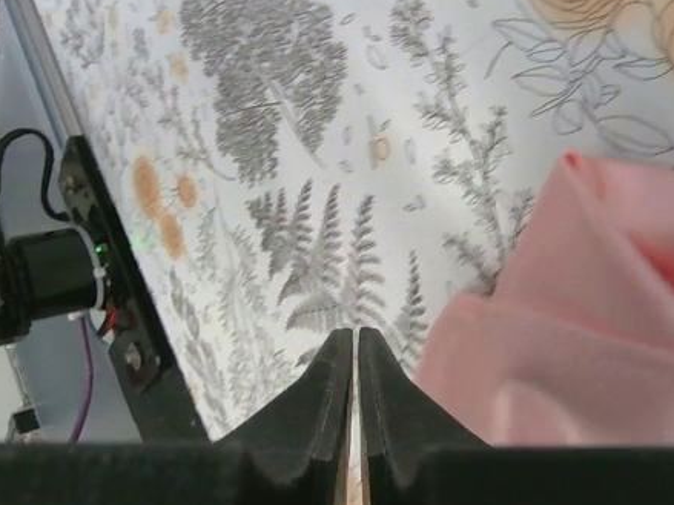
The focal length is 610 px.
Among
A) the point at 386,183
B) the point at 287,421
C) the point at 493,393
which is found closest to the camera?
the point at 287,421

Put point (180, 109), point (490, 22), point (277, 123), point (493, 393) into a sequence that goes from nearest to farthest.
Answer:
point (493, 393)
point (490, 22)
point (277, 123)
point (180, 109)

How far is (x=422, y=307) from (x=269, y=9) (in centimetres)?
14.2

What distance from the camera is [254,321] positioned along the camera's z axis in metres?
0.314

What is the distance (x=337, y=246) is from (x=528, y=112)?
10.3cm

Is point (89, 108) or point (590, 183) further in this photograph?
point (89, 108)

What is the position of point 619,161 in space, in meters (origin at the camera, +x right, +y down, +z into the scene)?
(0.074, -0.024, 0.154)

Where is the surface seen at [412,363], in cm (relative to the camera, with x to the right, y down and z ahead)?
(2.9, 4.2, 22.8)

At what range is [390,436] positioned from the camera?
80mm

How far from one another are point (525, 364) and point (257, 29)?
193 millimetres

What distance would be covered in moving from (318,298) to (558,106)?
0.453 ft

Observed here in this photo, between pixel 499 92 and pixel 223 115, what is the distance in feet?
0.532

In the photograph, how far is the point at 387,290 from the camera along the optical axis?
0.232 meters

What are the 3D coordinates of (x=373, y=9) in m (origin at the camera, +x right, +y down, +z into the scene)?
(0.013, -0.085, 0.211)

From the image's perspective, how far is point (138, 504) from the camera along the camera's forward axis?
0.032m

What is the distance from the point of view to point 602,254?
4.97 inches

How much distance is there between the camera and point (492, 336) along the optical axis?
6.10 inches

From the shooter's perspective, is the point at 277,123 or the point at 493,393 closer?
the point at 493,393

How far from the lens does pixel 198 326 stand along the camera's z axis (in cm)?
36.6

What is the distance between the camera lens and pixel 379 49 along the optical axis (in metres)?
0.213

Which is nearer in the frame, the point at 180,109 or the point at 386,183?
the point at 386,183

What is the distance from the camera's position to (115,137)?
1.352 feet

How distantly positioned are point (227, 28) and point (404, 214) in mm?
136
